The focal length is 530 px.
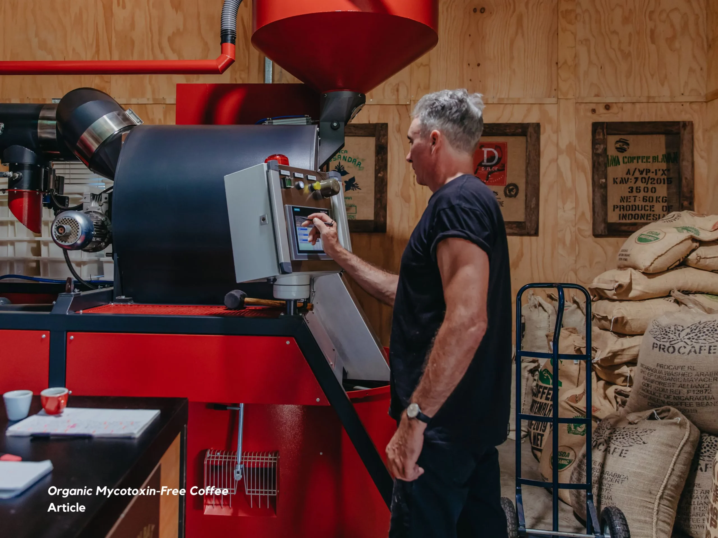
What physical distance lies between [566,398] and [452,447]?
4.94ft

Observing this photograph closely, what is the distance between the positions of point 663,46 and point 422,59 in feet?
4.67

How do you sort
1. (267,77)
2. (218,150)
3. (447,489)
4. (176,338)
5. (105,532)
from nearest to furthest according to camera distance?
(105,532), (447,489), (176,338), (218,150), (267,77)

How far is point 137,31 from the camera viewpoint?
10.9ft

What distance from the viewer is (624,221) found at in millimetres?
3160

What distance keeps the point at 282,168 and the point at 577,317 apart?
2220mm

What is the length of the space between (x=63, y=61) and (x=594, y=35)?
9.49 ft

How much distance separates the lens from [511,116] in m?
3.21

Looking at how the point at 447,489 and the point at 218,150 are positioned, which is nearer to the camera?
the point at 447,489

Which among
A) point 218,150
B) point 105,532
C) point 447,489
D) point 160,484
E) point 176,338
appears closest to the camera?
point 105,532

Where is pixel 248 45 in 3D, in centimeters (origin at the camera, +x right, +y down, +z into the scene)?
(-68, -139, 329)

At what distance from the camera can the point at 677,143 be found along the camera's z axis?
314cm

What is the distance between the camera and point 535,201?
3.21 m

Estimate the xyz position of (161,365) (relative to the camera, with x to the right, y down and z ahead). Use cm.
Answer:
(-59, 29, 159)

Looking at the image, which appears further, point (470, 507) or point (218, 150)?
point (218, 150)

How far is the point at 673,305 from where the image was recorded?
252cm

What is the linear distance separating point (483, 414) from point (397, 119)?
7.73 ft

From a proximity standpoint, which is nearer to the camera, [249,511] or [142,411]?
[142,411]

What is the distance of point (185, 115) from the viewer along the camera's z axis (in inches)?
94.4

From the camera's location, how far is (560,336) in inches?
113

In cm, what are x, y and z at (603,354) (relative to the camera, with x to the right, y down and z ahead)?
(117, 41, 253)

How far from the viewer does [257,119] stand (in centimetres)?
234

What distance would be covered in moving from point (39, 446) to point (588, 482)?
1821 mm
